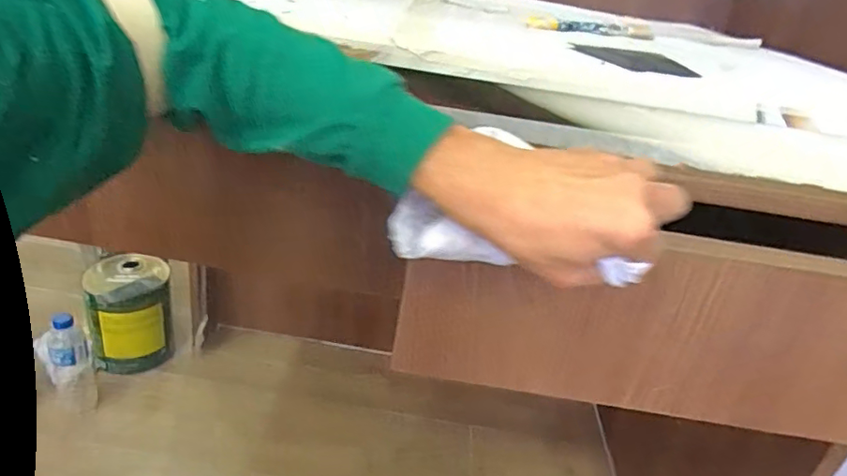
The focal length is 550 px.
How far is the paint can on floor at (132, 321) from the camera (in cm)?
114.5
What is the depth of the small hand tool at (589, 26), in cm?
64.1
